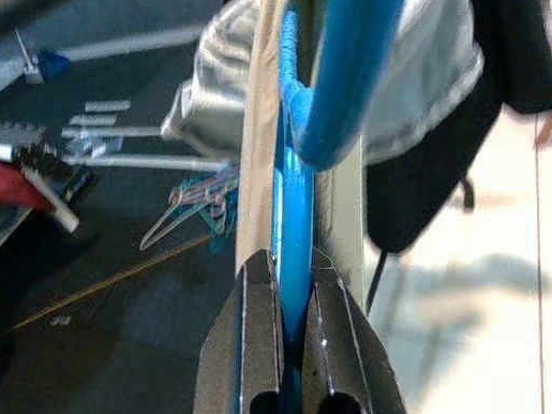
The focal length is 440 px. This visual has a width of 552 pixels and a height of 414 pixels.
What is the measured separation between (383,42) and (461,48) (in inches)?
19.59

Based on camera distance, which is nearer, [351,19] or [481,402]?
[351,19]

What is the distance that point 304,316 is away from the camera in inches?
3.26

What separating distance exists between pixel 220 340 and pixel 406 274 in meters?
1.113

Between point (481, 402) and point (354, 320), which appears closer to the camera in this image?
point (354, 320)

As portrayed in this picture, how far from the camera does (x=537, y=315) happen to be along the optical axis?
0.974 m

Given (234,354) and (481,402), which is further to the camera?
(481,402)

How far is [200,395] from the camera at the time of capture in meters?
0.071

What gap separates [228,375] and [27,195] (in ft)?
4.142

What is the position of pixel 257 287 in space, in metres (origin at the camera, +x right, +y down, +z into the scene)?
(-0.004, 0.015, 0.082)

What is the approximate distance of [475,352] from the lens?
93.6cm

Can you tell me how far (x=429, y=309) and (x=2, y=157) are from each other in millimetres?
1129

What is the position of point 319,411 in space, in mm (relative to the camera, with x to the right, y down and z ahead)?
(7, 31, 68)

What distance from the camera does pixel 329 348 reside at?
72 mm

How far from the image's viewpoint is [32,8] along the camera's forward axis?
0.178m

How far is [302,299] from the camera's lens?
0.275 feet

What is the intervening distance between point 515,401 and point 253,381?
0.982m

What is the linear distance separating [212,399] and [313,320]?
0.073ft

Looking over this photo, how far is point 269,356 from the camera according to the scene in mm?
70

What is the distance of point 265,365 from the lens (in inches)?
2.68

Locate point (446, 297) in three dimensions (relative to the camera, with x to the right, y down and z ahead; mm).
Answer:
(398, 213, 1047)
